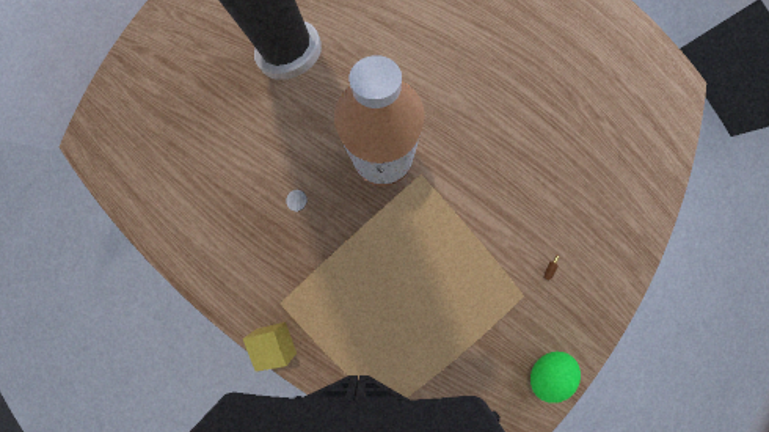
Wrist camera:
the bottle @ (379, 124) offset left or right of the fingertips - Right: 1.0 cm.
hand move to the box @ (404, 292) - Right: 3.7 cm / up: 0.9 cm / forward: 18.5 cm.
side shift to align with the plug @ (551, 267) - Right: 22.1 cm.
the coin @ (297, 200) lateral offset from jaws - Left: 8.6 cm.
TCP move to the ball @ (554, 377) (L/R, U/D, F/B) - Right: 21.2 cm / down: 9.2 cm / forward: 15.0 cm.
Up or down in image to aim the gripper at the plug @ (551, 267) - Up.
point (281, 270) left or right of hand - Left.
